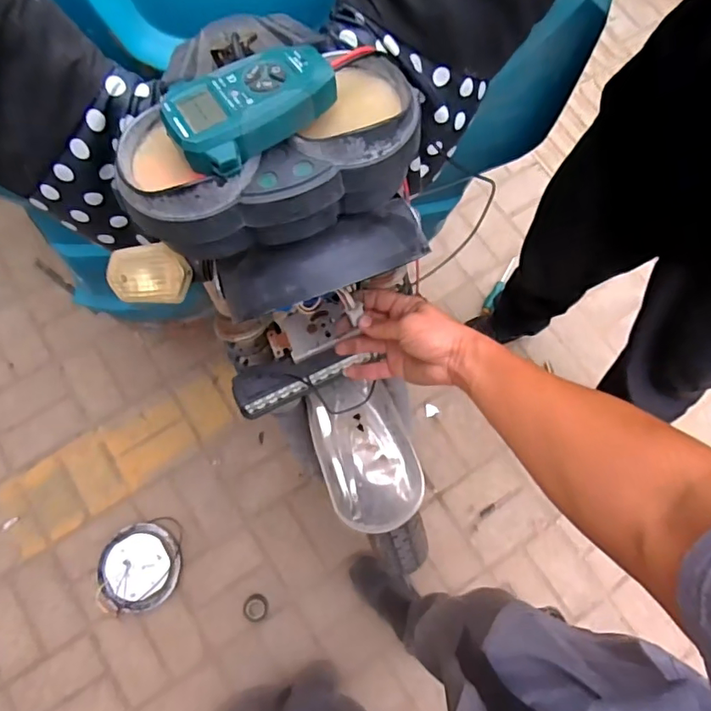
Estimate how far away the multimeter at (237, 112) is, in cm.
32.4
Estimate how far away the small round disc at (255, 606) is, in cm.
116.7
